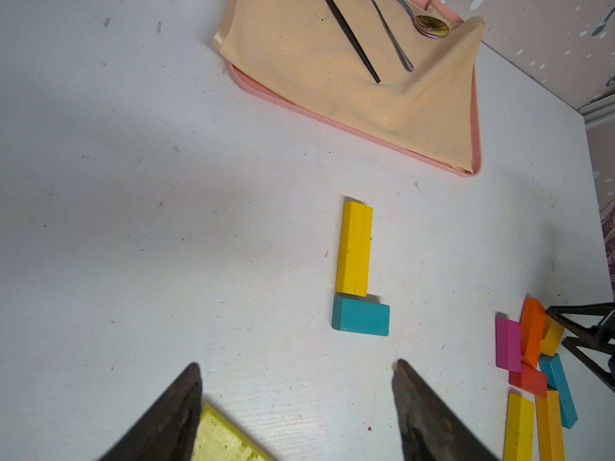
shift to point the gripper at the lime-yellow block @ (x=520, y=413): Right by 285 millimetres / down by 257 millimetres
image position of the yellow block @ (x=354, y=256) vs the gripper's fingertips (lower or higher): Higher
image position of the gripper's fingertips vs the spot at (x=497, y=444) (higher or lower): Higher
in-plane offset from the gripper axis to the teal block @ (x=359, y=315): Right by 63 millimetres / down by 100 millimetres
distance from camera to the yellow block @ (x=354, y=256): 264 millimetres
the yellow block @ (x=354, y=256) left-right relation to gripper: Right
